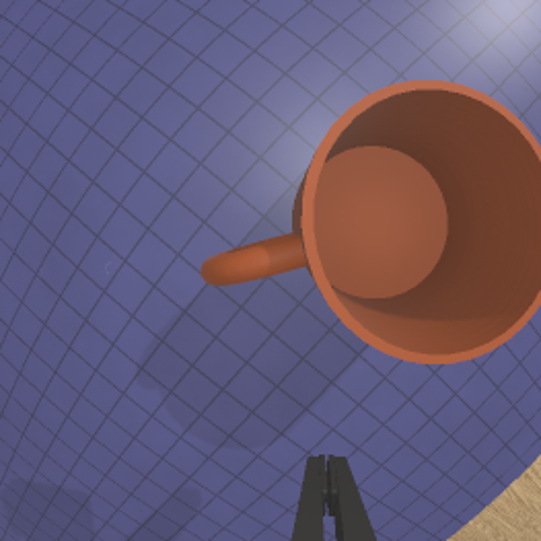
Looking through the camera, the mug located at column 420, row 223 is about 0.183 meters away.
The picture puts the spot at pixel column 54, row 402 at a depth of 0.204 meters.
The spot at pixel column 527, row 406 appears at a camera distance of 0.197 meters.
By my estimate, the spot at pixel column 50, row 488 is 0.213 meters from the camera.
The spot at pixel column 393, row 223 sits 0.183 meters from the camera.
